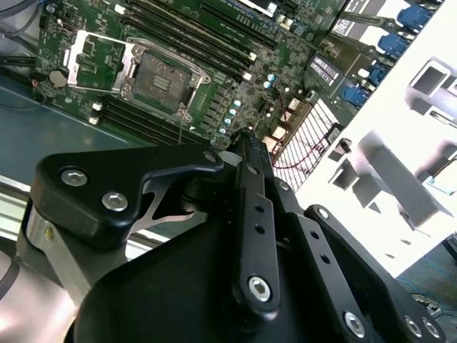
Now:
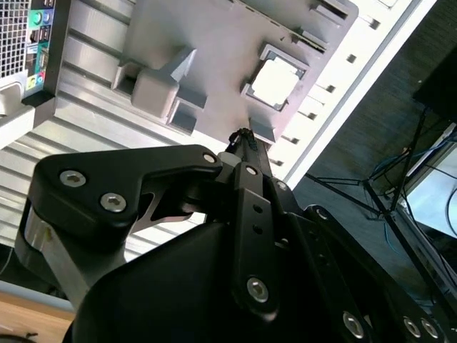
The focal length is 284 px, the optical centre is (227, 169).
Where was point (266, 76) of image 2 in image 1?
[450, 171]
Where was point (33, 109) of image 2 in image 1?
hidden
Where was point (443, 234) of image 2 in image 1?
out of view
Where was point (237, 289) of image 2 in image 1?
on the gripper
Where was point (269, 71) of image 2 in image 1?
[453, 169]
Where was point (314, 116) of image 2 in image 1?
out of view
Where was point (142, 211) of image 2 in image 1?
on the gripper
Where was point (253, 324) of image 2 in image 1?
on the gripper
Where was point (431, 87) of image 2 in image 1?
out of view
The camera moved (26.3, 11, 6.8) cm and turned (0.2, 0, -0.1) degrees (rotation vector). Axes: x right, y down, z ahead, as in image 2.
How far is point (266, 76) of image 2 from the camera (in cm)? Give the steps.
In image 1: (450, 171)
Lens distortion: small
Without the rotation = (450, 171) rotated by (-0.2, 0, 0.1) degrees = (450, 172)
Shift in x = 450 - 266 = 184 px
Pixels from centre = 450 - 227 = 223 px
Depth = (focal length · move right - pixels from centre · move ahead) / shift = (284 · 26.3 - 223 · 6.8) / 184 = (7469.2 - 1516.4) / 184 = 5952.8 / 184 = 32.4 cm
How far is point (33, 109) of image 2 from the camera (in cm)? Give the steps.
In image 1: hidden, so can't triangulate
Estimated depth ≈ 30.9 cm
